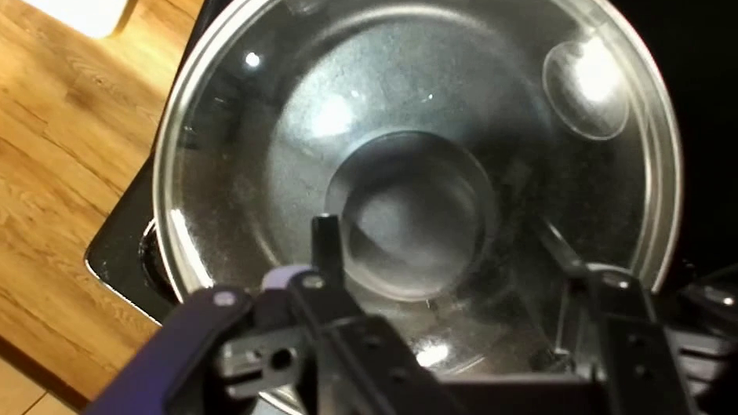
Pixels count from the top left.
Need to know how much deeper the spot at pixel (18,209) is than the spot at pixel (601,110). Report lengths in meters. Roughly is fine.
1.01 metres

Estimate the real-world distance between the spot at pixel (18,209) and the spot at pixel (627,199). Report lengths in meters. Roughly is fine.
1.33 metres

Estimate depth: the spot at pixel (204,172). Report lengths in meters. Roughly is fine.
0.23 metres

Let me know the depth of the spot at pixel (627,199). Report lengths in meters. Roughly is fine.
0.23 metres

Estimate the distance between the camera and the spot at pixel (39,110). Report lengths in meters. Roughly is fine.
1.18 metres

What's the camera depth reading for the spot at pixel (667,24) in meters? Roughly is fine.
0.29 metres

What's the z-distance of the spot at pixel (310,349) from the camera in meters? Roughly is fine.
0.10 metres

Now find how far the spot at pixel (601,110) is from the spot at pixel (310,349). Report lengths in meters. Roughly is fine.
0.16 metres

